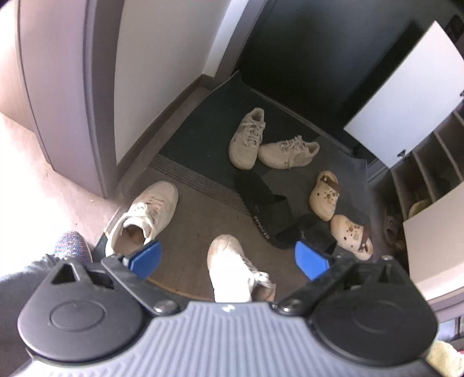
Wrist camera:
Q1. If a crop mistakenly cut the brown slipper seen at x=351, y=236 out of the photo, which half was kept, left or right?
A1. left

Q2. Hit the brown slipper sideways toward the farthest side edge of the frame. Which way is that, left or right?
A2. left

